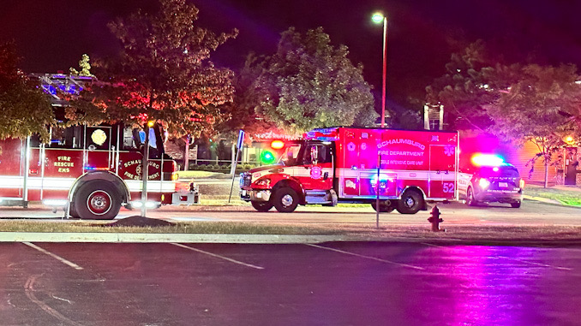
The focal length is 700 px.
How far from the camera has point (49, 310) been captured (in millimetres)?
7730

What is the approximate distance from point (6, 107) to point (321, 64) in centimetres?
1771

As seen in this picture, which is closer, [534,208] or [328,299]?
[328,299]

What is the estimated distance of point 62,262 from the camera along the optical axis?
11.0m

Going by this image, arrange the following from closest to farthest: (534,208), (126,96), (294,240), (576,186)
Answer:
1. (294,240)
2. (126,96)
3. (534,208)
4. (576,186)

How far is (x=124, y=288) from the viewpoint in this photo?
29.8ft

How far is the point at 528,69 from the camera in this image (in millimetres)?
31281

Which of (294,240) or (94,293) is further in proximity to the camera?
(294,240)

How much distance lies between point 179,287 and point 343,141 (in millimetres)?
13706

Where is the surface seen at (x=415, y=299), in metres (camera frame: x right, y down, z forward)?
(1.58, 1.74, 8.89)

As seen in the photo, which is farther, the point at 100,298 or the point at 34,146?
the point at 34,146

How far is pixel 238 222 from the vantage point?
16922 millimetres

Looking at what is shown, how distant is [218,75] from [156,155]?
6.53 m

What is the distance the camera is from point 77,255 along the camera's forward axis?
38.7 ft

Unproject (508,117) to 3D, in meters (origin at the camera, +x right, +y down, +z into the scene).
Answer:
(10.12, -2.11, 32.47)

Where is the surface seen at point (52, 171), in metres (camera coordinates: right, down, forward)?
(-5.86, 0.21, 17.25)

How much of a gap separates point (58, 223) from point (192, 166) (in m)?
37.8

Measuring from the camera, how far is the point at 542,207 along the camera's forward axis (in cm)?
2880

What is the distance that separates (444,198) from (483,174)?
4.19 meters

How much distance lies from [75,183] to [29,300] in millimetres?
9320

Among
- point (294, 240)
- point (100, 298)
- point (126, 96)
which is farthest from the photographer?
point (126, 96)

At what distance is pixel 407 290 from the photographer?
9531 millimetres

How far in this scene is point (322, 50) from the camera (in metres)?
31.1
